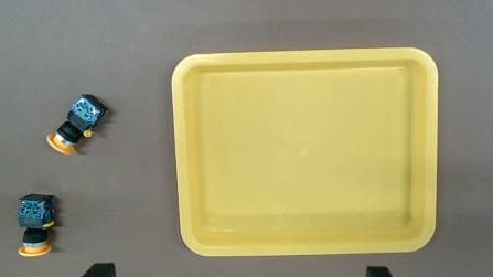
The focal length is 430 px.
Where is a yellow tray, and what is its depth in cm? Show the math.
Position in the image: (307, 147)
Endpoints: (176, 156), (436, 148)
Size in pixels = √((436 − 176)² + (156 − 148)²) = 260 px
True size ≈ 33.4 cm
Depth = focal length × true size / size in pixels = 430 × 33.4 / 260 = 55.2 cm
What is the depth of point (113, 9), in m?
0.557
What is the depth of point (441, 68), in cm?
55.6
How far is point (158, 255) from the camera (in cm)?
59.6
